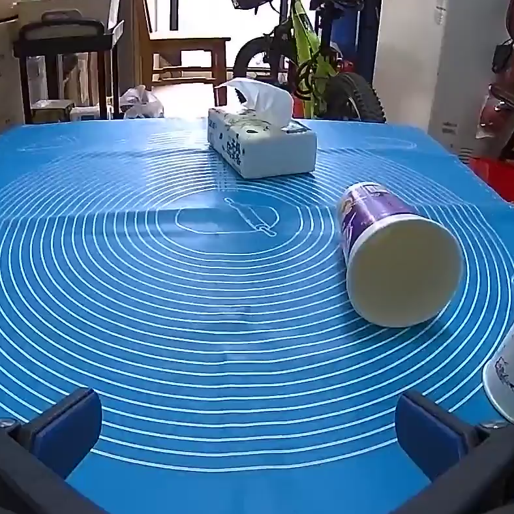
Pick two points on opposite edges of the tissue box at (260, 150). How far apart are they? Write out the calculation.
Actual span ≈ 6.6 cm
Edge pixels: (260, 178), (262, 120)
Apparent span = sqrt((262 - 260)^2 + (178 - 120)^2) = 58 px
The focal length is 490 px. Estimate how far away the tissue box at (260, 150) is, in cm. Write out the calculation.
Distance from the camera = focal length * actual span / apparent span = 490 * 6.6 / 58 = 55.8 cm
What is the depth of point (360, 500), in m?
0.22
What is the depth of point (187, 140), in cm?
63.5
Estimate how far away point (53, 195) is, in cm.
48.8
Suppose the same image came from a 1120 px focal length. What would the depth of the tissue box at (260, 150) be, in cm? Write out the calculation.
Distance from the camera = focal length * actual span / apparent span = 1120 * 6.6 / 58 = 127.4 cm
